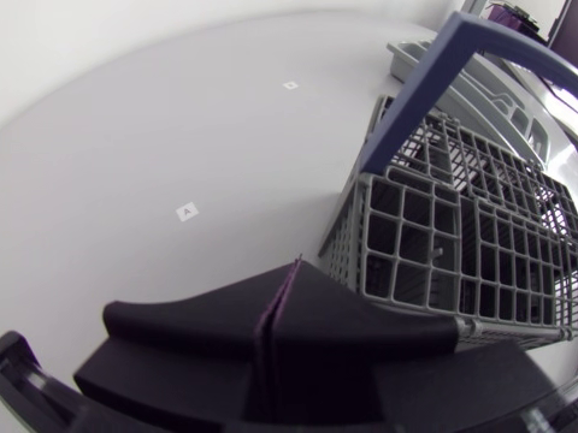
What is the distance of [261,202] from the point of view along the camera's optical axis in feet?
0.843

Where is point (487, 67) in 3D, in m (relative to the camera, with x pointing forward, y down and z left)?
(0.439, -0.340, -0.456)

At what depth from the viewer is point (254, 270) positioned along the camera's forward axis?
8.82 inches

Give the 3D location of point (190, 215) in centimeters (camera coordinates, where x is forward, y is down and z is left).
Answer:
(24.1, 0.0, 9.1)

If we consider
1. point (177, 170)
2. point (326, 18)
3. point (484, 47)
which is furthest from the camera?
point (326, 18)

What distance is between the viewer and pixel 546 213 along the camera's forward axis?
13.9 cm

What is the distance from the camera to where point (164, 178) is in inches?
10.11

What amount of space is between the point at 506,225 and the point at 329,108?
26.7cm

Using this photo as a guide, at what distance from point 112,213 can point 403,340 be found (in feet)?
0.896

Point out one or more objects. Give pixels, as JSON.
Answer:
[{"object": "basket", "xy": [479, 242]}]

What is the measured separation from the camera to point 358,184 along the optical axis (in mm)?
131

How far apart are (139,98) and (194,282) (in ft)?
0.898

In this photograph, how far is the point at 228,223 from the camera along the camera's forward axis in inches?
9.53

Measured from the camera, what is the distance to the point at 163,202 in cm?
24.4

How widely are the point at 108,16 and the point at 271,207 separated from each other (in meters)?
0.445

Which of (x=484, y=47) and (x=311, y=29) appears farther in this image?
(x=311, y=29)

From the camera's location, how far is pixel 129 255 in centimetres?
21.4

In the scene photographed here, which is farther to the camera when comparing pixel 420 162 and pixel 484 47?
pixel 420 162
